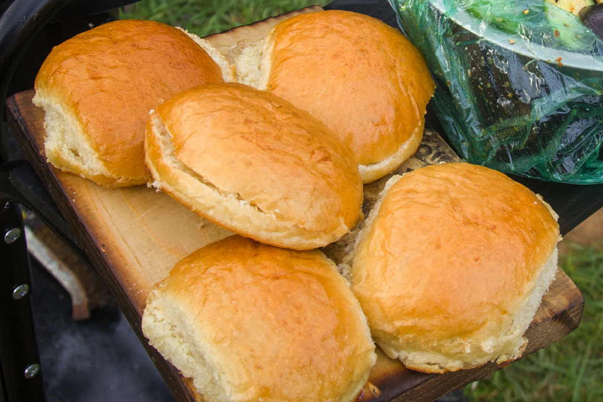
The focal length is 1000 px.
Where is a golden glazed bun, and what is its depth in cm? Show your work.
Pixel: (261, 335)
Opposite edges: (158, 284), (361, 387)
Apparent span = sqrt((361 - 158)^2 + (387 - 284)^2) = 228 px
Physical span ≈ 11.1 cm
Depth = focal length * physical span / apparent span = 1000 * 11.1 / 228 = 48.7 cm
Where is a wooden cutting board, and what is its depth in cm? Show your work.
Pixel: (176, 230)
Opposite edges: (7, 114), (434, 399)
Apparent span = sqrt((434 - 7)^2 + (399 - 114)^2) = 513 px
Physical span ≈ 27.8 cm
Depth = focal length * physical span / apparent span = 1000 * 27.8 / 513 = 54.2 cm
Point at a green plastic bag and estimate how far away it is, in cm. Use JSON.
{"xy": [548, 48], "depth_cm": 58.1}
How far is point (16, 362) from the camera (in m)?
0.65
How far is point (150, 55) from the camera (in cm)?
56.8
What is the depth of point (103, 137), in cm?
53.8
